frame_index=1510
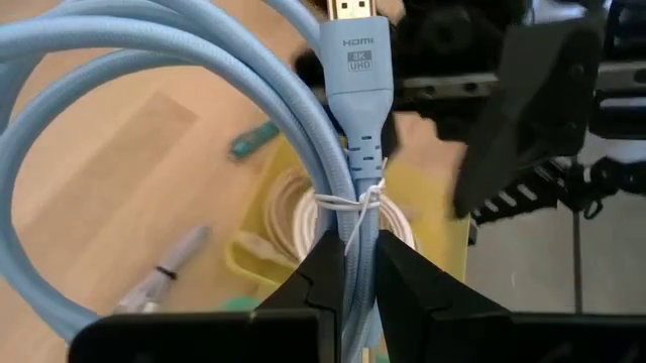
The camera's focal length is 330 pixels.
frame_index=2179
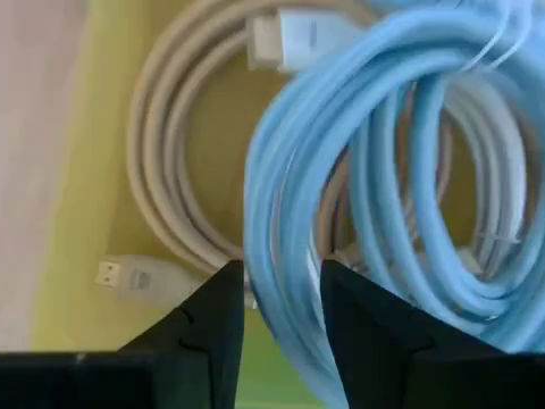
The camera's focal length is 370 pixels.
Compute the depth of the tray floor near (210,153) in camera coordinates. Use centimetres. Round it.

Estimated at 16 centimeters.

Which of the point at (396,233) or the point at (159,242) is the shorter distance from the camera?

That would be the point at (396,233).

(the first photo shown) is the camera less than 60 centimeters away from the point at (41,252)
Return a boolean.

True

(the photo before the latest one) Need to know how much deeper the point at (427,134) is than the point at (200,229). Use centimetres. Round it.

It's 22 centimeters deeper.

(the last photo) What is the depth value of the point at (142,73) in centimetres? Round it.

Its depth is about 15 centimeters.

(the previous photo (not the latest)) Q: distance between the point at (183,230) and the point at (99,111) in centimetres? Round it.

Best guess: 14 centimeters.

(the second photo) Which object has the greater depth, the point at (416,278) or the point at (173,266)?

The point at (173,266) is farther.

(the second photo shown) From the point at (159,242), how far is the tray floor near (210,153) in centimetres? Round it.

About 5 centimeters, straight-line.

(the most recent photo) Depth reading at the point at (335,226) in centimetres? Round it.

Somewhere near 14 centimeters.

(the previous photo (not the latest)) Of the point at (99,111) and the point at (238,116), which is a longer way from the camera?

Farther: the point at (238,116)

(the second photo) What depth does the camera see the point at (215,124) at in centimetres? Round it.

The depth is 16 centimeters.

